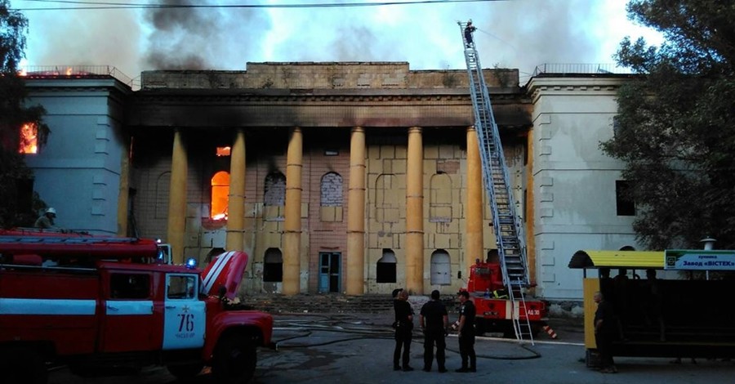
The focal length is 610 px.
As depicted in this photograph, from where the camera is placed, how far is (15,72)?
2478cm

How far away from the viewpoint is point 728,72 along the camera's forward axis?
19922 mm

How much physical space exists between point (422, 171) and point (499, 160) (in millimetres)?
6854

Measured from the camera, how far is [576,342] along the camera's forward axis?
19016mm

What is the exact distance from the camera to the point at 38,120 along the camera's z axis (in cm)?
2633

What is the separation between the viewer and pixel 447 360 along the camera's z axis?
14523mm

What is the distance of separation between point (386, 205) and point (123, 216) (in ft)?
46.3

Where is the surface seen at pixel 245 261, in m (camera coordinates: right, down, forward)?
(-2.64, 1.51, 13.14)

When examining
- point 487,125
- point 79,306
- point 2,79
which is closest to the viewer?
point 79,306

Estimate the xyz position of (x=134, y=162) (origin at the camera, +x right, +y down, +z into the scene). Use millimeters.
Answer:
(-13249, -1694, 34562)

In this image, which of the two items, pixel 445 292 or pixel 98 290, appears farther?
pixel 445 292

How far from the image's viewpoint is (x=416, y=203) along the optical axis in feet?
103

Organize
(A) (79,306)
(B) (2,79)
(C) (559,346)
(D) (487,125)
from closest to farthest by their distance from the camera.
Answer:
(A) (79,306) < (C) (559,346) < (B) (2,79) < (D) (487,125)

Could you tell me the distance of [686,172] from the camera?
23719mm

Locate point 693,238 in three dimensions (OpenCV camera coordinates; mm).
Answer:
(11374, 1637, 21203)

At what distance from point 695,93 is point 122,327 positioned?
19466mm

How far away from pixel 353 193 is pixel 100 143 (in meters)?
12.8

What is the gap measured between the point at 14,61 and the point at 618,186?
1063 inches

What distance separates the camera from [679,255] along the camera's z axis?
1273 centimetres

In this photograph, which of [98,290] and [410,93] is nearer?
[98,290]

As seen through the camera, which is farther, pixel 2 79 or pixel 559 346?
pixel 2 79

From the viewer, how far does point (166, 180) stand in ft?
114

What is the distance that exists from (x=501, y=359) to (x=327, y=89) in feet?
66.0
